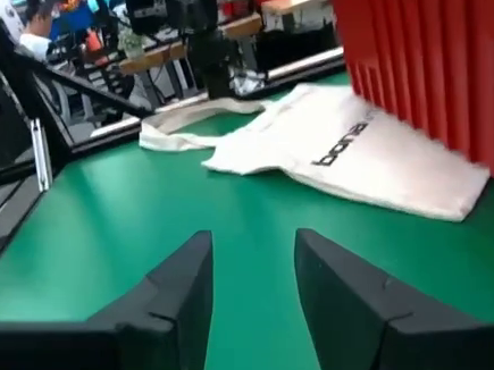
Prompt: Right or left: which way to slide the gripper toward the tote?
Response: right

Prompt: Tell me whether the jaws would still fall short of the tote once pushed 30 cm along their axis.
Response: yes

